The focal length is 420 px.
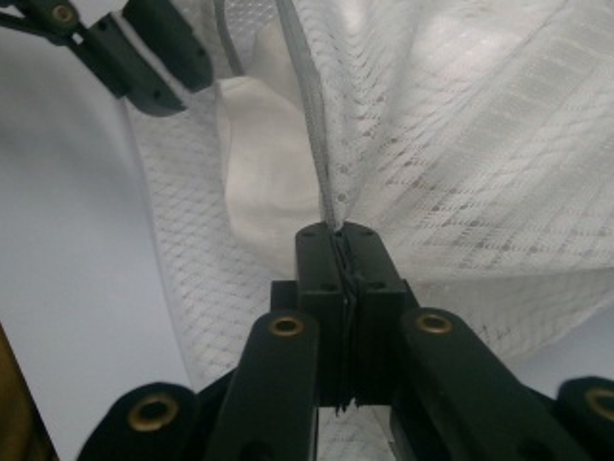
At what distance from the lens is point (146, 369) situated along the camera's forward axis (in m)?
0.18

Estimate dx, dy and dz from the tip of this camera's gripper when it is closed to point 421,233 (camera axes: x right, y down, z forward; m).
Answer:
(0.033, -0.006, 0.031)

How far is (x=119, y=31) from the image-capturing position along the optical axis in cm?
14.8

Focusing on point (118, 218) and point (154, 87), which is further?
point (118, 218)

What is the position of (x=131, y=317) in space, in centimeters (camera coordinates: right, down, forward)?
(-8.0, 4.0, 18.8)

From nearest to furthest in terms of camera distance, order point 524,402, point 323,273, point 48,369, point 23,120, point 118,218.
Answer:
1. point 524,402
2. point 323,273
3. point 48,369
4. point 118,218
5. point 23,120

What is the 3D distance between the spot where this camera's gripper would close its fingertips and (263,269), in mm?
91

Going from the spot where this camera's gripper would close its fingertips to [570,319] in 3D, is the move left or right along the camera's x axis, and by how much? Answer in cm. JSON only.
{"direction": "right", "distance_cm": 11.0}

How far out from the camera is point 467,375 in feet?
0.19

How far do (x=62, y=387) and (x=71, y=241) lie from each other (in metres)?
0.07

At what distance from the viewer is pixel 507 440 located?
4.8 cm

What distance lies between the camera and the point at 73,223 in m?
0.21

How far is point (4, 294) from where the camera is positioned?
191 millimetres

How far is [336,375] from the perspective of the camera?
80mm

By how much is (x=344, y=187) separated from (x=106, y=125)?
0.18 meters

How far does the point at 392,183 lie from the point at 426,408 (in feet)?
0.31

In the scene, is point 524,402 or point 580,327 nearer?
point 524,402

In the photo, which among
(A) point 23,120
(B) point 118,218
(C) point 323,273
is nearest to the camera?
(C) point 323,273

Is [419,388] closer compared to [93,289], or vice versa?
[419,388]

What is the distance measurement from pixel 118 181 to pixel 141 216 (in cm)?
2.6

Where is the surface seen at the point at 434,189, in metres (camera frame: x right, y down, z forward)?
(0.044, -0.014, 0.144)

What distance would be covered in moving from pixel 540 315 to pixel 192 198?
0.17 meters

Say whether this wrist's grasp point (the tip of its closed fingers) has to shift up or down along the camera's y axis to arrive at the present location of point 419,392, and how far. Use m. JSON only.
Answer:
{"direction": "down", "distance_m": 0.018}

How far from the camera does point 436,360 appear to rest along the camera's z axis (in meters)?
0.06

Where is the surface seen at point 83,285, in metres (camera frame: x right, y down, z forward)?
(-0.106, 0.026, 0.194)

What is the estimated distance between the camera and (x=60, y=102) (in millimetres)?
241

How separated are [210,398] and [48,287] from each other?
17.2cm
